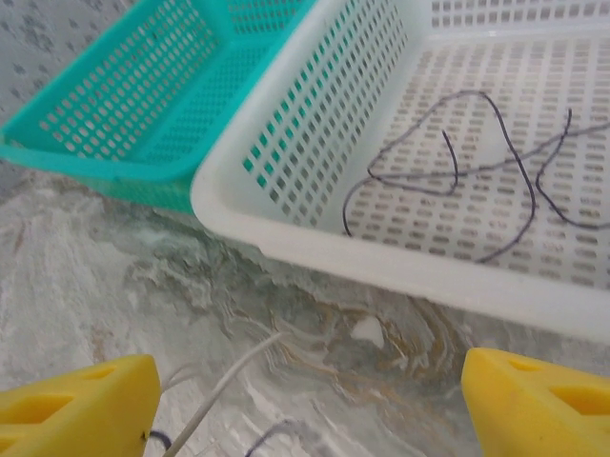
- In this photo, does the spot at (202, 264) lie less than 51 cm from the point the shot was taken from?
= Yes.
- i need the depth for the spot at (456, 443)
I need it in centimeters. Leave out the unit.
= 18.6
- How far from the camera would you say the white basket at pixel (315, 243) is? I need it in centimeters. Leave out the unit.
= 15.3
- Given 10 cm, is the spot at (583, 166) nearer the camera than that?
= No.
